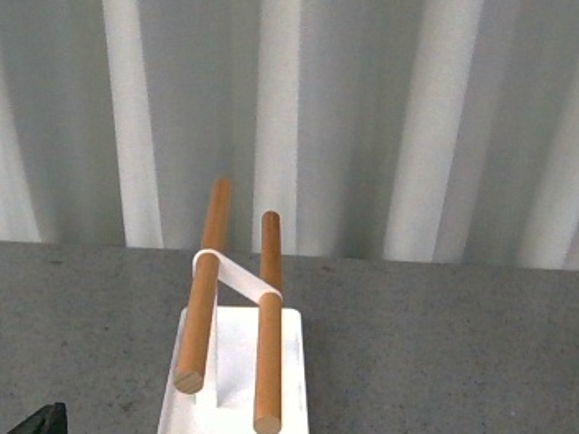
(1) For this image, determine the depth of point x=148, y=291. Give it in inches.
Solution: 25 in.
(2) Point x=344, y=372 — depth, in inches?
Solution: 21 in.
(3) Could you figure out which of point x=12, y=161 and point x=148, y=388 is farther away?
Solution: Point x=12, y=161.
